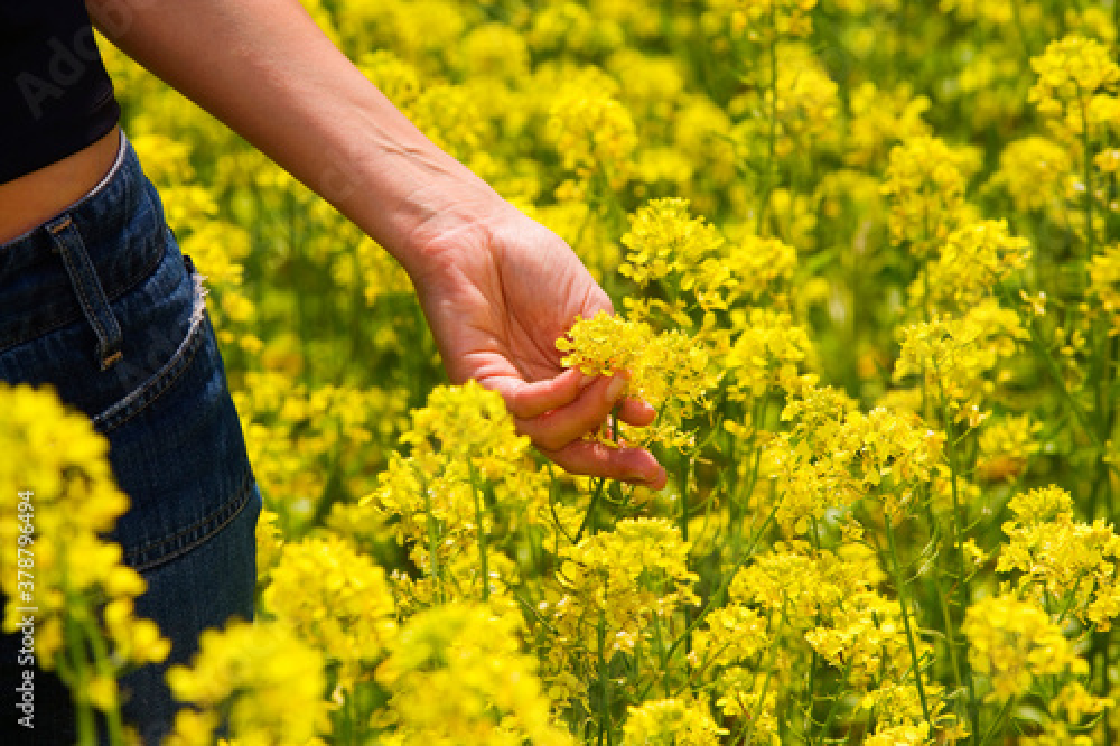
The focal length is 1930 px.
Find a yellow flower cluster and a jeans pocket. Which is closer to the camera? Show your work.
Yellow flower cluster: pixel (334, 603), depth ≈ 72.8 cm
Jeans pocket: pixel (162, 370), depth ≈ 86.5 cm
Compare the depths: 72.8 < 86.5
Closer to the camera: yellow flower cluster
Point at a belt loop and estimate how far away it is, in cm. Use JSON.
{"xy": [88, 290], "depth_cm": 82.7}
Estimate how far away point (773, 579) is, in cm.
90.8
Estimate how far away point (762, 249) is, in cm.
119.9
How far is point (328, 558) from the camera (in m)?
0.72
